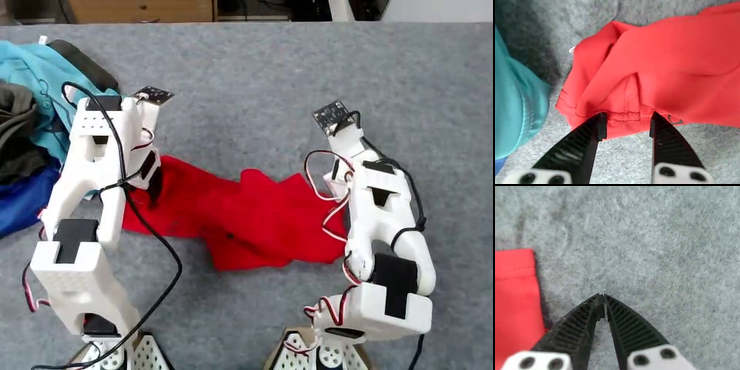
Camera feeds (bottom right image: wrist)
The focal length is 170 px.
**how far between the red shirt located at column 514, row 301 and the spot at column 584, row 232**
6.4cm

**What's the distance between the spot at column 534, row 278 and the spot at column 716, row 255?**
14.8cm

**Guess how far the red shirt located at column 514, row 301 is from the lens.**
11.2cm

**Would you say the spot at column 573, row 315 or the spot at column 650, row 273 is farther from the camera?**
the spot at column 650, row 273

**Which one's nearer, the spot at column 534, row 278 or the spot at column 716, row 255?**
the spot at column 534, row 278

